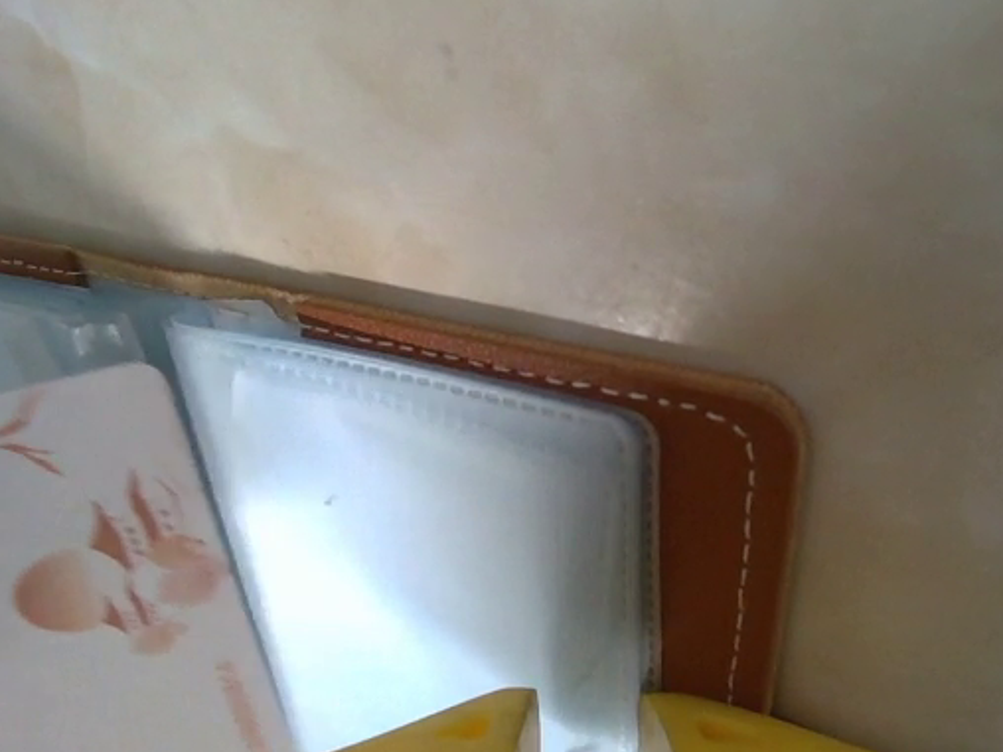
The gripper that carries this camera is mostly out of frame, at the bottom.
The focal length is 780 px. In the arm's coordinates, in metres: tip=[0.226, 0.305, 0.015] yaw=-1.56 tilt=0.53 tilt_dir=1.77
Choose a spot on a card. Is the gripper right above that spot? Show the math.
Card: pixel (99, 581)
Spot straight below the gripper: (599, 721)
Error right in the image ~ -0.065 m
Error up in the image ~ 0.009 m
Image right, in the arm's axes = (cos(yaw), sin(yaw)) = (cos(-1.56), sin(-1.56)) = (0.011, -1.000)
Image up, in the arm's axes = (-sin(yaw), cos(yaw)) = (1.000, 0.011)
Move = error right * image right + error up * image up = -0.065 * (0.011, -1.000) + 0.009 * (1.000, 0.011) = (0.008, 0.065) m
Goal = tip + move = (0.226, 0.305) + (0.008, 0.065) = (0.234, 0.370) m
Distance to move = sqrt(0.008**2 + 0.065**2) = 0.065 m
Lined up (within 0.02 m)? 0.065 >= 0.02, so no
